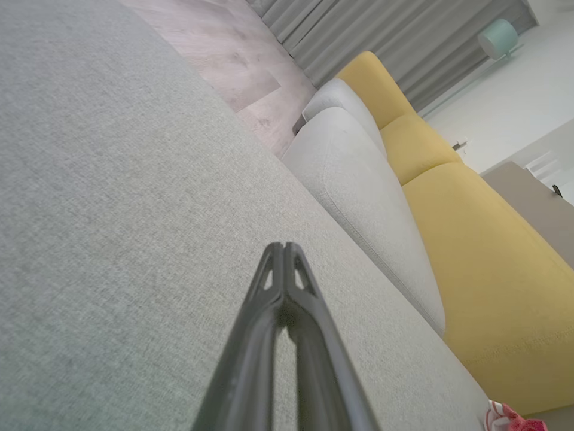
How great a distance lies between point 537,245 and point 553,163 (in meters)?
1.075

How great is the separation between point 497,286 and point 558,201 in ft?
2.623

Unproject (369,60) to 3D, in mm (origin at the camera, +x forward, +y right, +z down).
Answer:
(2545, 708, -1326)

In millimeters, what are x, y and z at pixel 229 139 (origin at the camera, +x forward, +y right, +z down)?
(314, -62, -81)

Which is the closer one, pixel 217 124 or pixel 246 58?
pixel 217 124

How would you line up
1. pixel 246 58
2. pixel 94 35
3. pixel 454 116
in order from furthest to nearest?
pixel 454 116 → pixel 246 58 → pixel 94 35

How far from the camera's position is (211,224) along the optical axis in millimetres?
211

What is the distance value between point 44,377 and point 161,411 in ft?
0.162

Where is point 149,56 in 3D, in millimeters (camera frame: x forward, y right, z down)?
(294, -139, -160)

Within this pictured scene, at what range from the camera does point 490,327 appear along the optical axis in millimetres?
738

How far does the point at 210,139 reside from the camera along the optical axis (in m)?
0.279

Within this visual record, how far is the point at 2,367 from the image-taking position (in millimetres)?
95

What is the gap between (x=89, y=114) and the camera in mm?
187

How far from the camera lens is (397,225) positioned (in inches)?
30.91

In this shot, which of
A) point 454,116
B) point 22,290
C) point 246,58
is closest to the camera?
point 22,290

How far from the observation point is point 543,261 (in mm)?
794

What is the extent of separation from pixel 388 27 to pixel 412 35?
257 millimetres

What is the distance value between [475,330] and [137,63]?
916 mm

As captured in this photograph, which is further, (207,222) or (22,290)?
(207,222)

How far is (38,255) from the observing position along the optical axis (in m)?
0.121

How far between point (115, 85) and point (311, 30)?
3511mm

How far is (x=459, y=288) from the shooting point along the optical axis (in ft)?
2.894
